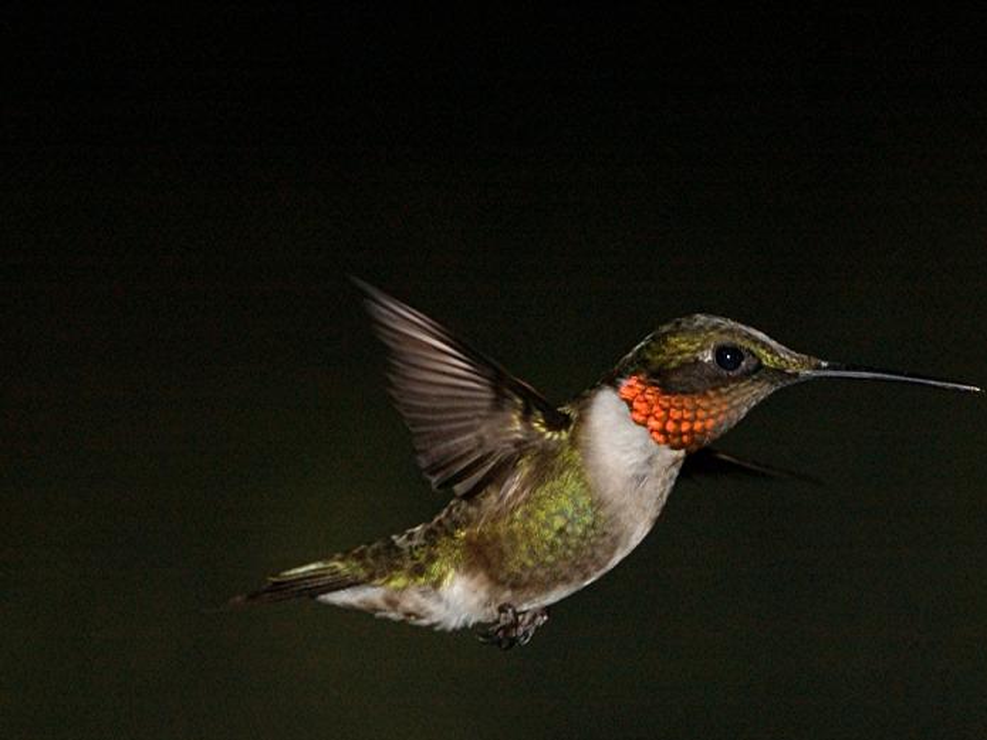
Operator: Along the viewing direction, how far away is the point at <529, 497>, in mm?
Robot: Relative to the camera, the point at <529, 497> sits at a depth of 255 mm.
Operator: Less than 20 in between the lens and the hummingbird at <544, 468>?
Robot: yep
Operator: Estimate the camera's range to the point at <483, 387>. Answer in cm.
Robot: The point at <483, 387> sits 25.0 cm from the camera.
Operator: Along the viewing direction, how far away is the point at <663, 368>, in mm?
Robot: The point at <663, 368> sits 239 mm from the camera.
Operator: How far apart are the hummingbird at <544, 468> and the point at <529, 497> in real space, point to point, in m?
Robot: In the real scene, the hummingbird at <544, 468> and the point at <529, 497> are separated by 0.004 m, point to point.
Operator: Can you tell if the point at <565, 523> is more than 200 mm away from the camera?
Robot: yep
